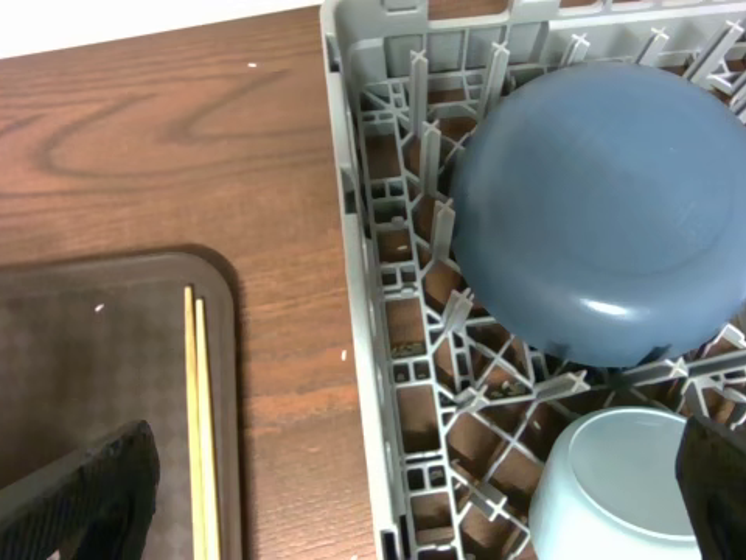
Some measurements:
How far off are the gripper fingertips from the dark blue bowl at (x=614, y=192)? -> Something like 23.0 cm.
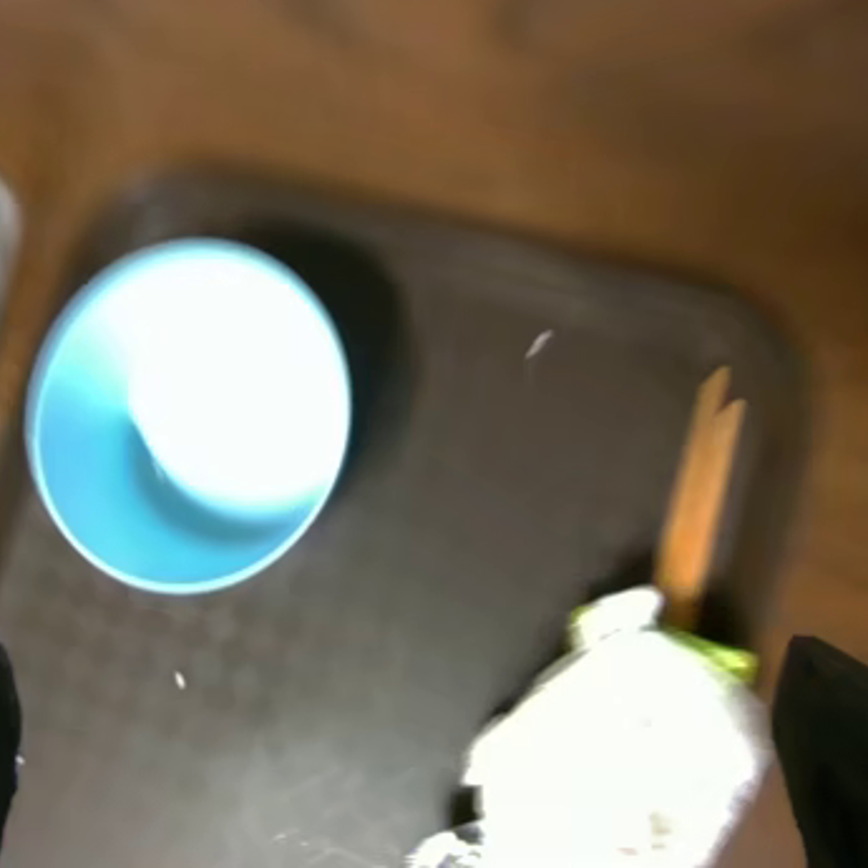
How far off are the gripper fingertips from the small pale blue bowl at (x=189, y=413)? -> Something like 25.4 cm.
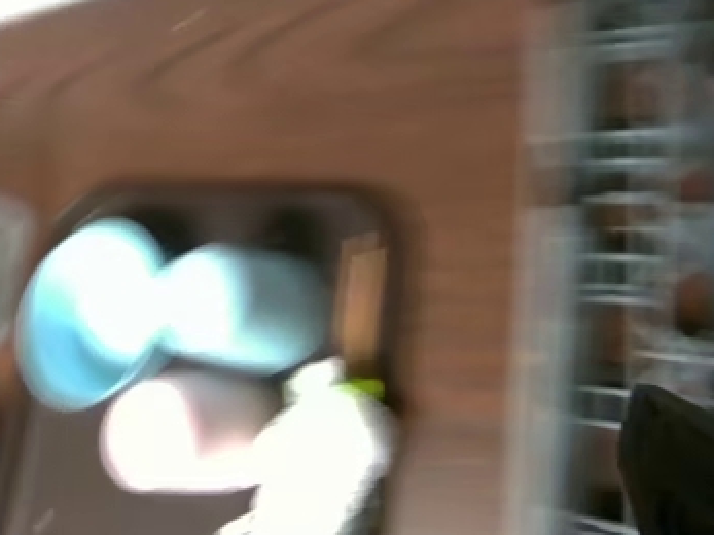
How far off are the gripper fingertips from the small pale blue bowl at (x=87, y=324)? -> Something like 41.9 cm.
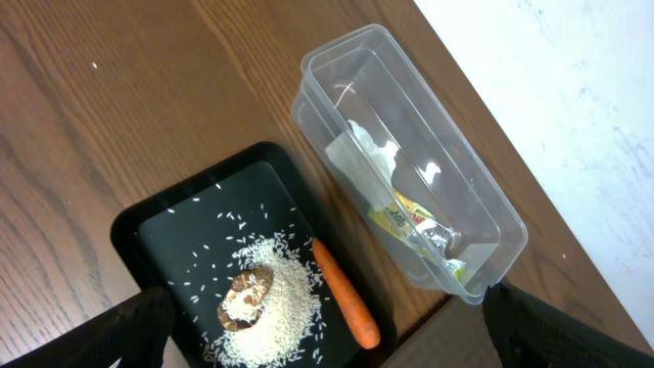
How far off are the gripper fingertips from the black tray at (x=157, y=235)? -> Something like 30.2 cm.
